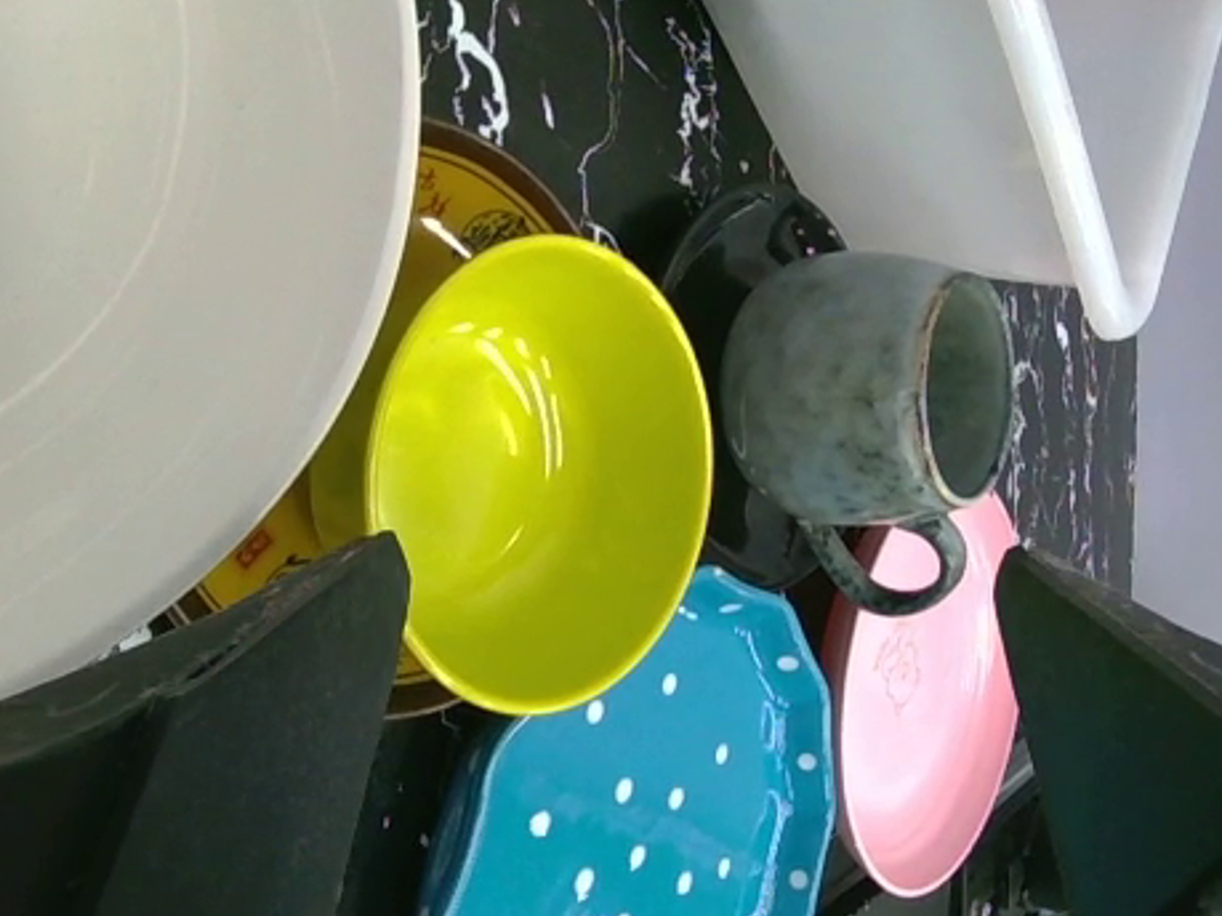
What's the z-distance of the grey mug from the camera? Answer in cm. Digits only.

32.0

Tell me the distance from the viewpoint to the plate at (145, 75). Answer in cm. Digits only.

16.3

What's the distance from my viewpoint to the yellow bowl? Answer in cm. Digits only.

29.3

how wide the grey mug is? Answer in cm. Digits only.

10.4

